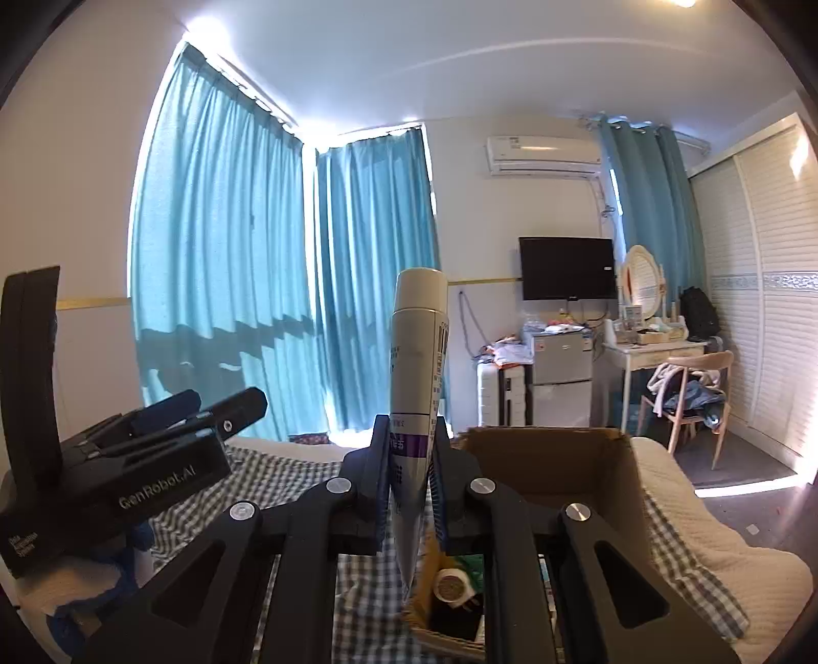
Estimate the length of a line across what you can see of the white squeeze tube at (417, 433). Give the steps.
Actual size ≈ 1.4 cm
Edge pixels: (389, 432), (434, 434)
Size in pixels = √((434 − 389)² + (434 − 432)²) = 45 px
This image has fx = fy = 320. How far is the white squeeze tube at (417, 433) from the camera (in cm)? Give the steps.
Distance = focal length × actual size ÷ size in pixels = 320 × 1.4 ÷ 45 = 10.0 cm
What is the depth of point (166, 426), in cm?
15.5
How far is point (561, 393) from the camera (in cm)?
170.4
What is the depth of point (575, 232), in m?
1.91
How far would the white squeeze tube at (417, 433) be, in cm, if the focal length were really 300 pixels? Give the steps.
Distance = focal length × actual size ÷ size in pixels = 300 × 1.4 ÷ 45 = 9.3 cm
